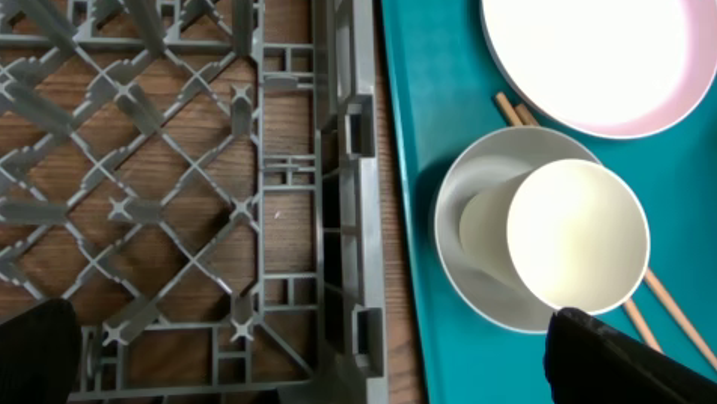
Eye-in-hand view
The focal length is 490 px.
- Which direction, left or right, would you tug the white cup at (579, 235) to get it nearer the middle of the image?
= left
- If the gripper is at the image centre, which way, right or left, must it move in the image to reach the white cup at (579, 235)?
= right
